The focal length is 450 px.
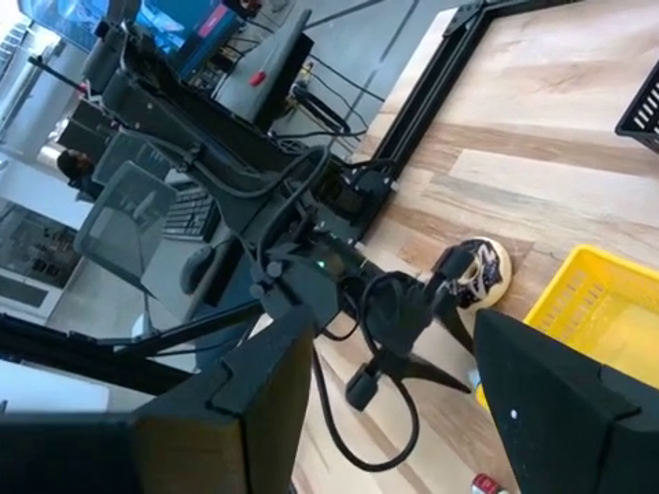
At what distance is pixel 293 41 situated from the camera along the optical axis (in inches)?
41.17

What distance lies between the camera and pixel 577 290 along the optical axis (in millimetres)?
353

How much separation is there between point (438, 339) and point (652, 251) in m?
0.225

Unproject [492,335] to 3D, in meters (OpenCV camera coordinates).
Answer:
(0.035, 0.019, 0.093)

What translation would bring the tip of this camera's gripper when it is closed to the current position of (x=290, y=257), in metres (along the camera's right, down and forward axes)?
(-0.046, -0.011, 0.241)

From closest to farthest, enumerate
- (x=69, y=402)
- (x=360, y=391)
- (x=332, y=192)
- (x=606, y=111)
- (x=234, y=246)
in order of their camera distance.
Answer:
(x=360, y=391) → (x=606, y=111) → (x=332, y=192) → (x=234, y=246) → (x=69, y=402)

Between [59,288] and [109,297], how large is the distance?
1.669 feet

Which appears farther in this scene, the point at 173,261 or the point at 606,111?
the point at 173,261

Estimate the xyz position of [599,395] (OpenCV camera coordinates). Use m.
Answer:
(0.039, 0.021, 0.062)

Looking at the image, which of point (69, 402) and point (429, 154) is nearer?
point (429, 154)

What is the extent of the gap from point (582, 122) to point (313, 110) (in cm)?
121.1

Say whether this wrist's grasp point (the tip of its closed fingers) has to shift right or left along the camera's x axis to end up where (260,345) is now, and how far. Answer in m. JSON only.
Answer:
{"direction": "left", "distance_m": 0.029}

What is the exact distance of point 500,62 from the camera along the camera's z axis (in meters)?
0.628

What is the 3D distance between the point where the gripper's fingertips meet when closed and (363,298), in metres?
0.273

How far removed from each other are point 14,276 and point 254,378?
4.964m

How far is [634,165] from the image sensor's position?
0.400 m

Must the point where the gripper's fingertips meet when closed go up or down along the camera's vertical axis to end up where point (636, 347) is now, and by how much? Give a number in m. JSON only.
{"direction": "down", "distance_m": 0.060}

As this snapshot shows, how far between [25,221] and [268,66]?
3992mm

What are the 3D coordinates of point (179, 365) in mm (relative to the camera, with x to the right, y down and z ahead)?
(-227, 180, 686)

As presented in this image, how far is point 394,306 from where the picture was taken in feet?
1.184

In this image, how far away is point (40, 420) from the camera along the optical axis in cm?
3.7

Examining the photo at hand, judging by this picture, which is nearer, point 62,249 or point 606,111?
point 606,111

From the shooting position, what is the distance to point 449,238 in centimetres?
55.1

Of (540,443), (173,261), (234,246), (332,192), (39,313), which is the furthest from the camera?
(39,313)

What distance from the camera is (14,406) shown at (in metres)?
3.321

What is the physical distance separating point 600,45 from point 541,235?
0.244m

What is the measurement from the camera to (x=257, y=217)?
0.417m
